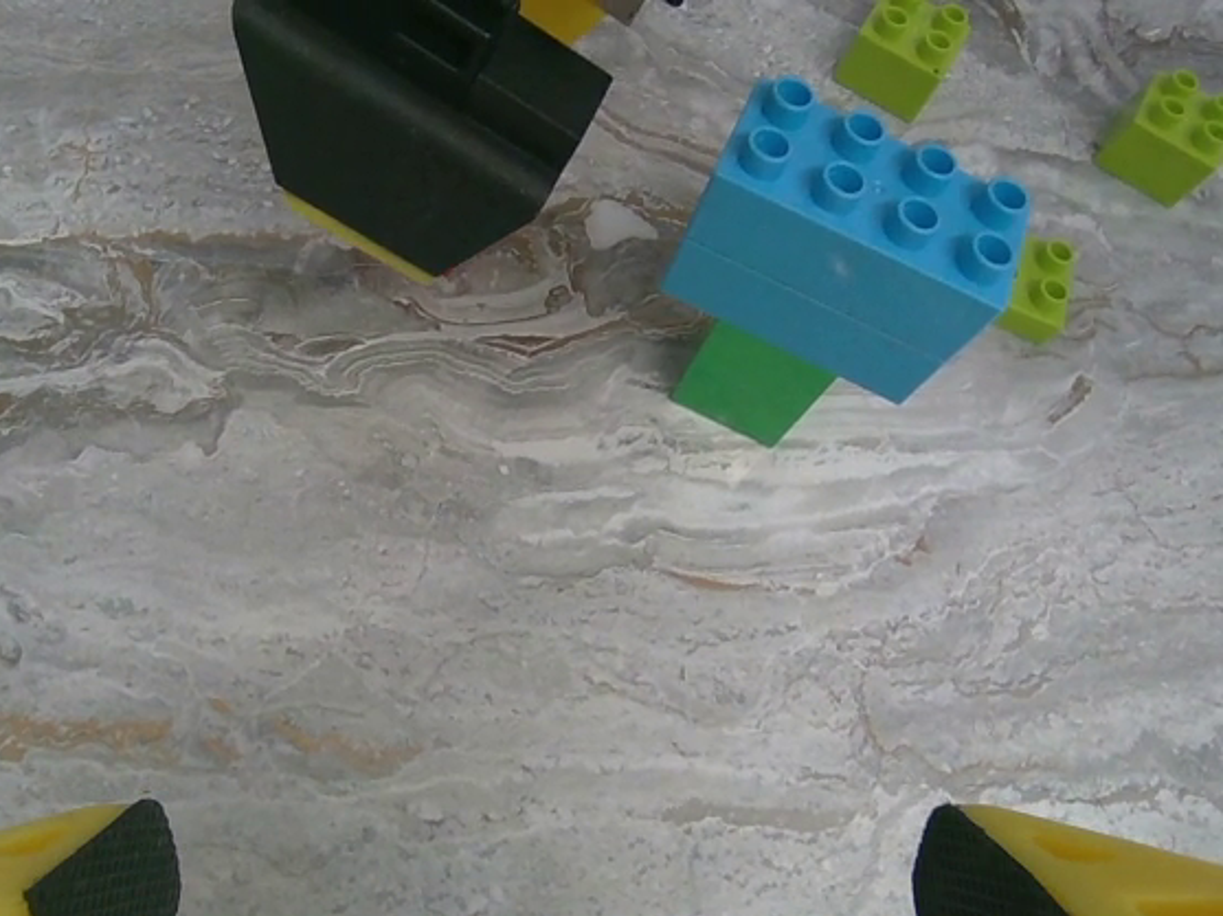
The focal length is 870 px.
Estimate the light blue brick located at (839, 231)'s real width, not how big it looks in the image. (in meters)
Just about 0.036 metres.
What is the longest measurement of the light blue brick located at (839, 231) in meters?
Somewhere around 0.063 metres.
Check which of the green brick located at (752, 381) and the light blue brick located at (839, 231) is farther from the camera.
The green brick lies farther out.
